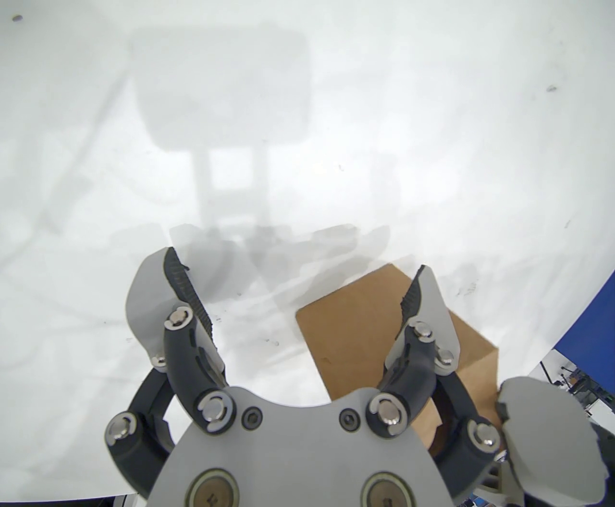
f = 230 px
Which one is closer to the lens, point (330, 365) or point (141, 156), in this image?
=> Point (141, 156).
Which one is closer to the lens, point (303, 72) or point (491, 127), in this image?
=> Point (303, 72).
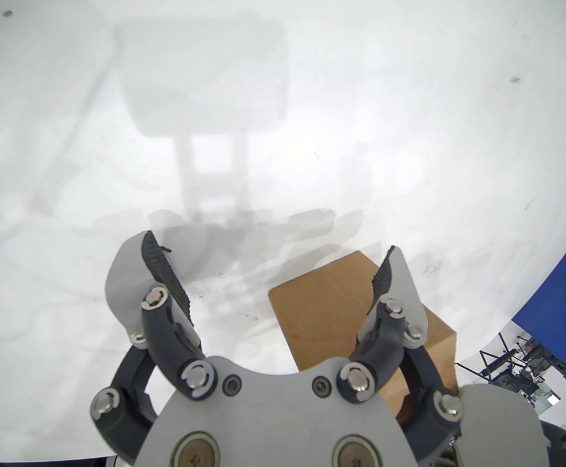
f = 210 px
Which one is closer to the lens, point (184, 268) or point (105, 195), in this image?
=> Point (105, 195).
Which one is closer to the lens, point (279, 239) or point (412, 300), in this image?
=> Point (412, 300).
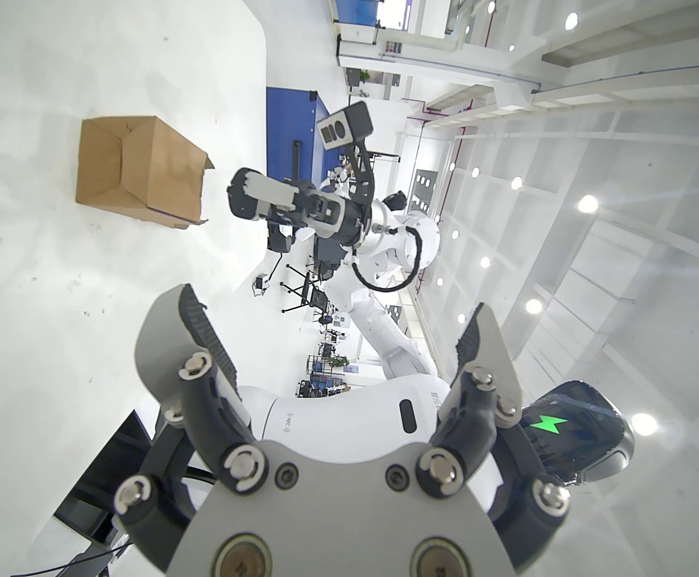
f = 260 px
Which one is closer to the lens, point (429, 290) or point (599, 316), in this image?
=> Point (599, 316).
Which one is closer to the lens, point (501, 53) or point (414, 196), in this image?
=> Point (501, 53).
